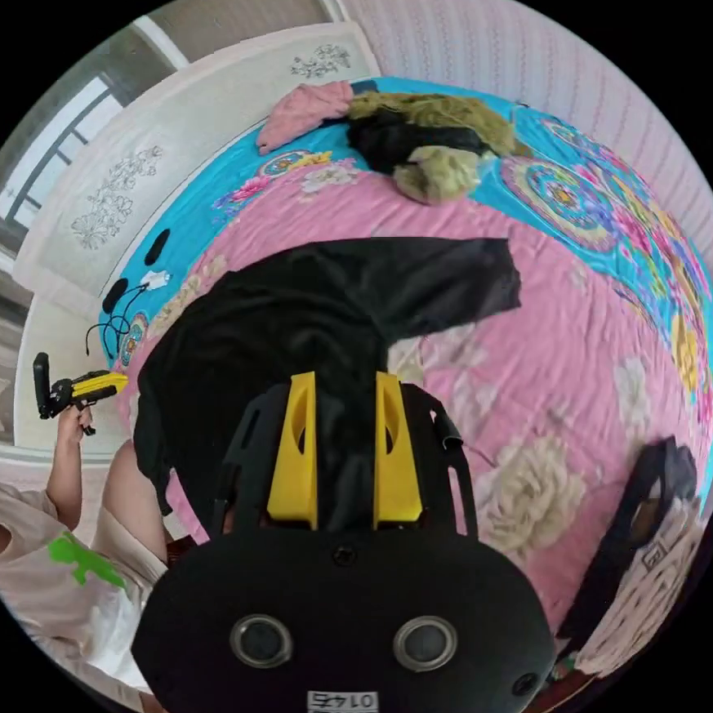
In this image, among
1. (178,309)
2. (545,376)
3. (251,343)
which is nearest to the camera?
(545,376)

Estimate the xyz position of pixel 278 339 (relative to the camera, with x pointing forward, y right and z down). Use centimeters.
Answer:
(34.5, -12.0, -2.8)

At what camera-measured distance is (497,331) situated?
11.73 inches

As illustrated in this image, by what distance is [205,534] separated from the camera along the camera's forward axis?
0.284 metres

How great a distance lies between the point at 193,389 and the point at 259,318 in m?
0.178

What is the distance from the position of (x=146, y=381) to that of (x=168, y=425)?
134 mm

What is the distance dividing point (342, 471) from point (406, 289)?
0.270 metres

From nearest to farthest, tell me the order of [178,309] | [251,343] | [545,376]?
[545,376], [251,343], [178,309]

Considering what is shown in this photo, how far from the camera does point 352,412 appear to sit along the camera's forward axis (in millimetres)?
296

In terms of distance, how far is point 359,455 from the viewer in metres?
0.281

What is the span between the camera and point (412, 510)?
0.056 metres

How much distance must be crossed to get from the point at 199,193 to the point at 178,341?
0.680 meters

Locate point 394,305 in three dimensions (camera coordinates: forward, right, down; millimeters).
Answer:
(325, 54, -73)

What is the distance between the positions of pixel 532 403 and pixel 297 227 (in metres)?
0.519

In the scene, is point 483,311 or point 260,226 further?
point 260,226

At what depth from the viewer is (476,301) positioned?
0.310 meters

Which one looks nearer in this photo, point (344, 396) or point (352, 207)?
point (344, 396)

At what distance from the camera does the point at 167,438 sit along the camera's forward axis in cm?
33.3

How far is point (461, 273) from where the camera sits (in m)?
0.326

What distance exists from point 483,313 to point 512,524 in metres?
0.305

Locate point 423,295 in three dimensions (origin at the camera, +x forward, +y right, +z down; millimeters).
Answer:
(324, 98, -90)

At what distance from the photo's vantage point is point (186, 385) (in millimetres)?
352
